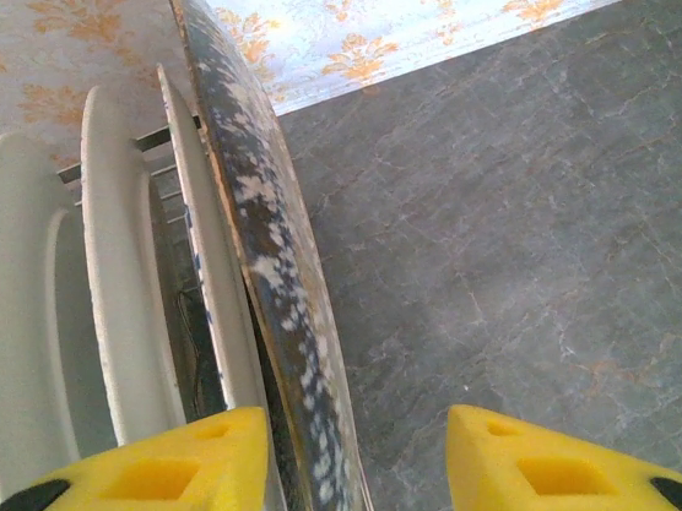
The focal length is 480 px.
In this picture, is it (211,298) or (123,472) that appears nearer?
(123,472)

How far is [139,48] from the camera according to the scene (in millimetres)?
315

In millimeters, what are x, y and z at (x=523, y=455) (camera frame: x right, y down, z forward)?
(27, 30, 70)

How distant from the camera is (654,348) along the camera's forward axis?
12.19 inches

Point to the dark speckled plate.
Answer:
(264, 266)

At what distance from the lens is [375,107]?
0.395 metres

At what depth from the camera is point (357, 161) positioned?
389mm

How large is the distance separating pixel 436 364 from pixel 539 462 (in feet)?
0.914

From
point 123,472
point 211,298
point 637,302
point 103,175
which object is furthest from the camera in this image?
point 637,302

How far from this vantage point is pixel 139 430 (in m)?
0.143

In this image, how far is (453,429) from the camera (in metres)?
0.087

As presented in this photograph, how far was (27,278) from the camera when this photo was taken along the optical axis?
0.617 feet

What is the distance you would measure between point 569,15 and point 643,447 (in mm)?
321

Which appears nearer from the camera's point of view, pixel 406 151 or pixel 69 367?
pixel 69 367

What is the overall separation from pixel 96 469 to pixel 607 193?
0.359m

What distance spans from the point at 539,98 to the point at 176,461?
373 mm

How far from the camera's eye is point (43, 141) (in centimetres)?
38.4

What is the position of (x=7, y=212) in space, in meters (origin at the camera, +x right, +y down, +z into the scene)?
(-0.129, -0.017, 0.188)
